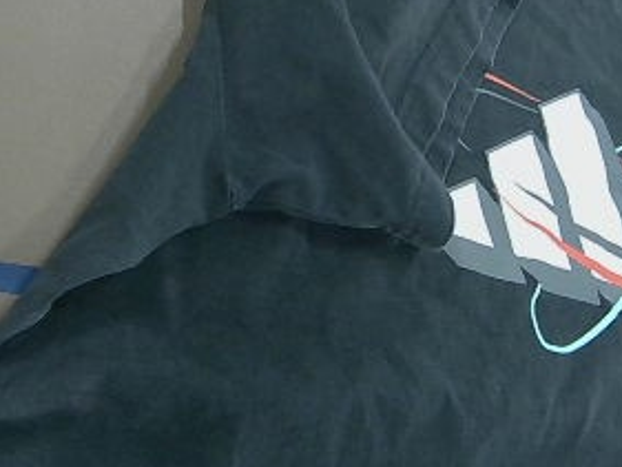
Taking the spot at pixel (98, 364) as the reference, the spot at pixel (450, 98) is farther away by 128 millimeters.
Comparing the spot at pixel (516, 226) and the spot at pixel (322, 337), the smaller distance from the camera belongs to the spot at pixel (322, 337).
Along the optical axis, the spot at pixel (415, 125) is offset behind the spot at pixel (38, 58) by 96 millimeters.
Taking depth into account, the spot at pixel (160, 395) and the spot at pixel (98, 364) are 25 millimeters apart.
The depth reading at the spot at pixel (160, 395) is 365 millimeters.
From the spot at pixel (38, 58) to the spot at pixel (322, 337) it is 152 millimeters.
